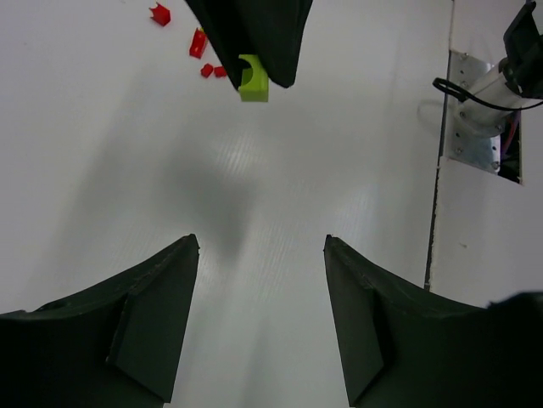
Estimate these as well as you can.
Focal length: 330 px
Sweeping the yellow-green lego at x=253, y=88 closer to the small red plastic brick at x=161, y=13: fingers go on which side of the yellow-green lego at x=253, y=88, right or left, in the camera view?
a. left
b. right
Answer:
b. right
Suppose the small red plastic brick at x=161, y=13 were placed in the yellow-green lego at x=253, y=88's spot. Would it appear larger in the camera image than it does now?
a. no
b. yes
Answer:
b. yes
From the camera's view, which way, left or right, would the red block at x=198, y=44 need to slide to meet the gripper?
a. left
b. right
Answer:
b. right
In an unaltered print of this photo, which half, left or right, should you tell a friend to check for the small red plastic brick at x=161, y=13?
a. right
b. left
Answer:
b. left
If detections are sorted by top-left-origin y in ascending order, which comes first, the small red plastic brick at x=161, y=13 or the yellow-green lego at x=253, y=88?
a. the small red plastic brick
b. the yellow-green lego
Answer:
a. the small red plastic brick
